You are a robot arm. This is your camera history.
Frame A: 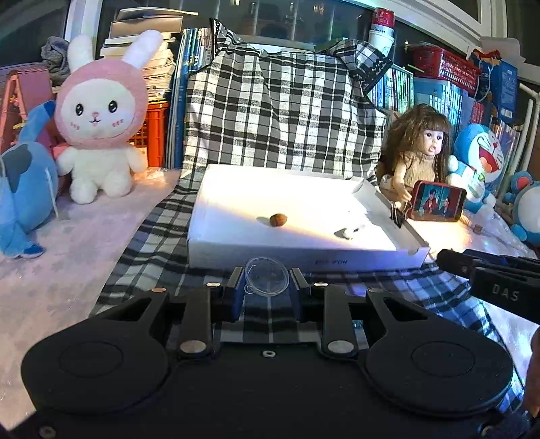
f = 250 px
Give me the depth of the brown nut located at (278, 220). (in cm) 33.1
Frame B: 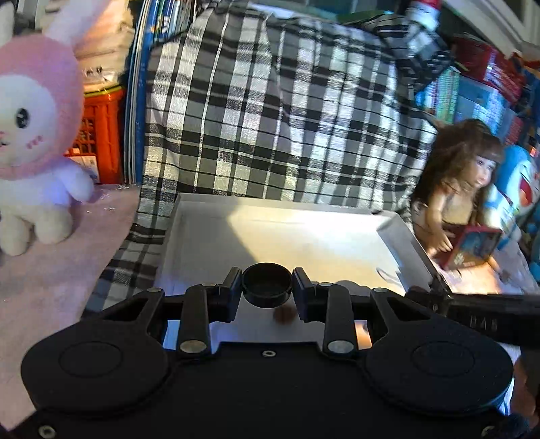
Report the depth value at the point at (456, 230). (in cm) 29.6
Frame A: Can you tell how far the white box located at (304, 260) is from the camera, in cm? 25.5
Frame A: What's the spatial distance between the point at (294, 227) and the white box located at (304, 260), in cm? 8.9
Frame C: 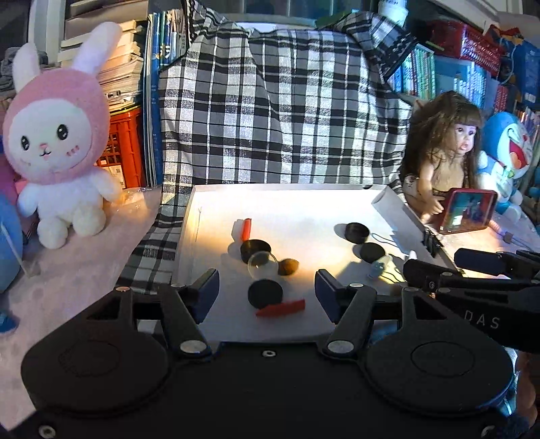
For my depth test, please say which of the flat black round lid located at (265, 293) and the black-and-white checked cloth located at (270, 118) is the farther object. black-and-white checked cloth
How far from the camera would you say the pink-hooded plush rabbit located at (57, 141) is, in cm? 20.3
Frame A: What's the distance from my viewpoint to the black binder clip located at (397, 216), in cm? 35.5
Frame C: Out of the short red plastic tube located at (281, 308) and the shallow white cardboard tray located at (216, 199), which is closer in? short red plastic tube
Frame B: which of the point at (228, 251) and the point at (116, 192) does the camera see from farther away point at (116, 192)
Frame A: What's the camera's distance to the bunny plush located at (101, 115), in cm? 28.9
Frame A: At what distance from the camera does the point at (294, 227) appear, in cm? 34.0
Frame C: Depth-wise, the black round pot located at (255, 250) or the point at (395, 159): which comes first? black round pot located at (255, 250)
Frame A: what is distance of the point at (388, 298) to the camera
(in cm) 8.4
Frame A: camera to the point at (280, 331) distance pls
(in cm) 19.6
